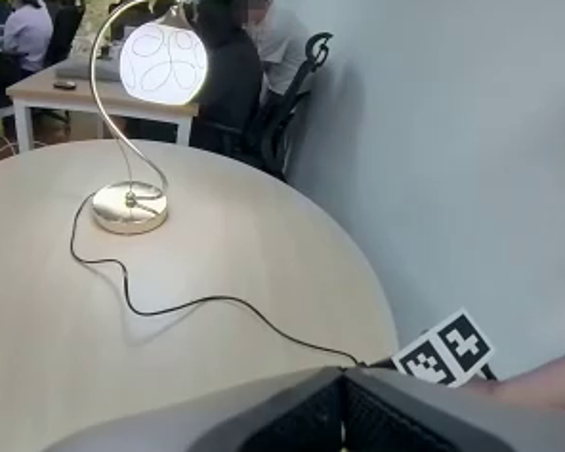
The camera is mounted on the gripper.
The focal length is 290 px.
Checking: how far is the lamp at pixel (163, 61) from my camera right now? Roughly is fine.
364 millimeters
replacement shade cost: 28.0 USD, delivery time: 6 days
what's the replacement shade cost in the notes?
The replacement shade costs 28.0 USD.
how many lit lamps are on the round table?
just one
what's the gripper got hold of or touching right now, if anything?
looks like the end of the black cord
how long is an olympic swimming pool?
An Olympic swimming pool is 50 meters long.
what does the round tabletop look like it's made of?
It looks like light wood or a wood-look laminate.
